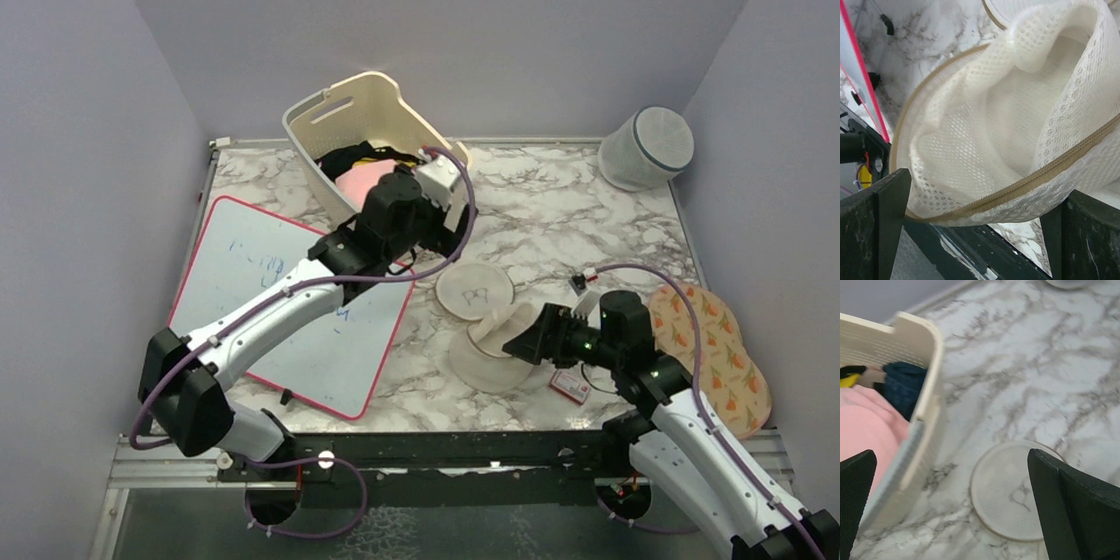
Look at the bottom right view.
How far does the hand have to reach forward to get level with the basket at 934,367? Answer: 0.140 meters.
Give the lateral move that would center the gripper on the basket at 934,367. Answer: Left by 0.023 meters.
